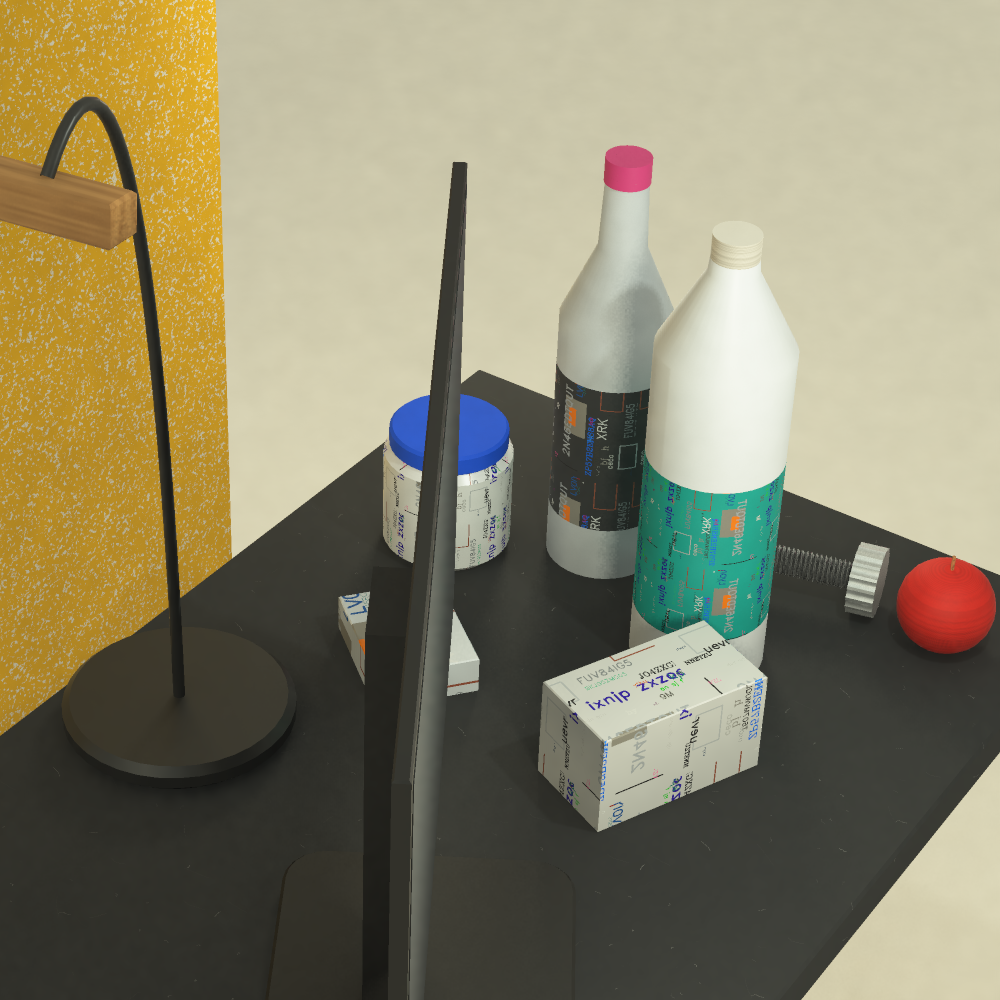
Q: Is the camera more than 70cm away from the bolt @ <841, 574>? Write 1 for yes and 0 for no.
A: 1
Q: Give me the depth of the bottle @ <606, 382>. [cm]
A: 168
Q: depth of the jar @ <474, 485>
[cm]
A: 173
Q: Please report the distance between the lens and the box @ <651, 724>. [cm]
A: 154
